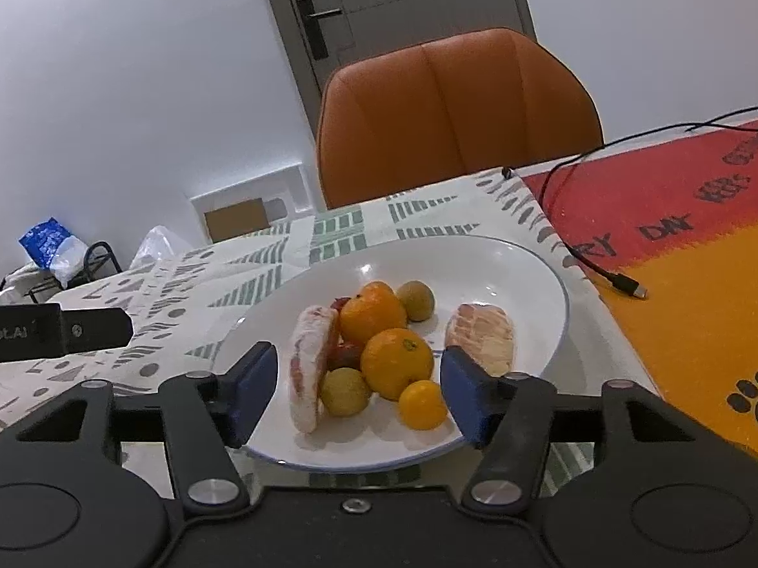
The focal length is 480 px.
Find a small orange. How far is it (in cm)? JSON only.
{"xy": [398, 358], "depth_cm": 24.0}
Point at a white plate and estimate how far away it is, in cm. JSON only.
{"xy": [484, 270], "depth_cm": 30.8}
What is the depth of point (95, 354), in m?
0.415
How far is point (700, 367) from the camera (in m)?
0.202
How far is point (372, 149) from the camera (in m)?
0.756
